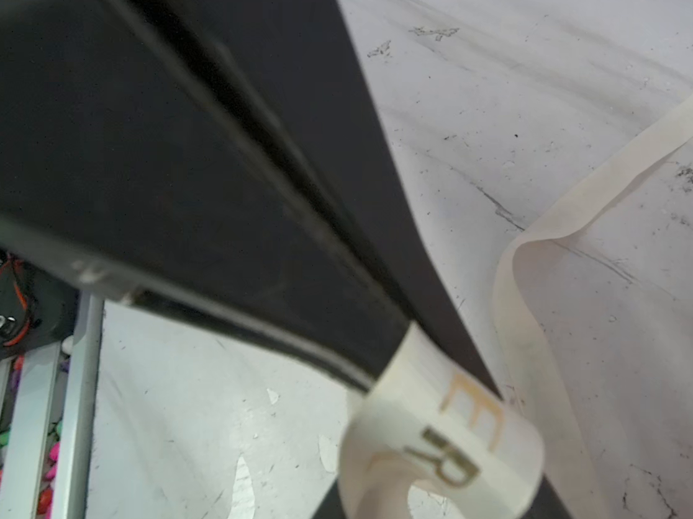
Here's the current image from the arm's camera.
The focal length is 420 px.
Camera distance of the spot at pixel (628, 245)? I'd estimate 23.2cm.
Compared with the spot at pixel (660, 310), is the cream ribbon located at (652, 141) farther from the camera? Answer yes or no. yes
What's the distance from my viewpoint to the spot at pixel (575, 448)? It's 19.2cm away.
How far is the spot at pixel (224, 494) from me, looking through this camera? 23.4cm.
how far is the cream ribbon located at (652, 141) from the spot at pixel (173, 461) in real life Close to 35.6cm.
What distance is there between the spot at pixel (224, 494) and the spot at pixel (660, 310)? ~25.2cm
depth from camera for the spot at pixel (173, 461) About 25.0cm.
What's the depth of the spot at pixel (649, 492) in this frame? Maybe 17.4cm.
